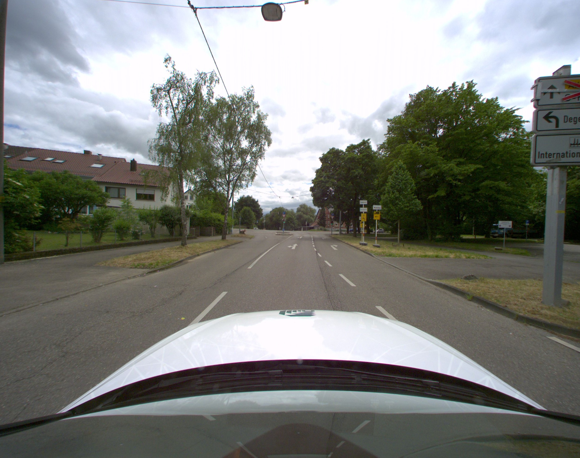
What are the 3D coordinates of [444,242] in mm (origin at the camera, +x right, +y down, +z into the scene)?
(15679, 1531, 22625)

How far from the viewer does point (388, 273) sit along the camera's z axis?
24.8 ft

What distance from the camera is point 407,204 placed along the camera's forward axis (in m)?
15.9

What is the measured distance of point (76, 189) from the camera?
15704mm

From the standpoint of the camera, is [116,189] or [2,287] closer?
[2,287]

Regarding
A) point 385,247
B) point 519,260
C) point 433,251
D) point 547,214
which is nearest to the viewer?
point 519,260

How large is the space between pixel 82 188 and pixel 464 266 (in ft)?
80.7

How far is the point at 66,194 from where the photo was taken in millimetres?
15105

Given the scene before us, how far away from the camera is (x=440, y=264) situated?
9.39m

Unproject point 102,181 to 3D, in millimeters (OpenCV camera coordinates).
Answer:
(-21832, -5221, 24781)

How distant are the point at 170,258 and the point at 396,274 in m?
9.43

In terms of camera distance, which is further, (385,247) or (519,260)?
(385,247)

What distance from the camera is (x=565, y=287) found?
529 centimetres

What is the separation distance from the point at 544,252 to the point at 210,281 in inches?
833

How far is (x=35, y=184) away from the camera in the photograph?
8.55m

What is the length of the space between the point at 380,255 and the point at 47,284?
1329 centimetres

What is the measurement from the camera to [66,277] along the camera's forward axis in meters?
6.49

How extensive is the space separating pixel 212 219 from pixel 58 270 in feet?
68.7

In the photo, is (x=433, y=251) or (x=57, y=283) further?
(x=433, y=251)

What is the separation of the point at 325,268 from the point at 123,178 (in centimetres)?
2936

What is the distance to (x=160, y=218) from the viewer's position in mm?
18416

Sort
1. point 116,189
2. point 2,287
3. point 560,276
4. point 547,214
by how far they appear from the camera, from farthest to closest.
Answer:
point 547,214
point 116,189
point 560,276
point 2,287

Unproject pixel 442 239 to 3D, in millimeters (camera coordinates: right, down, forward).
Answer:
(15892, 1208, 23297)
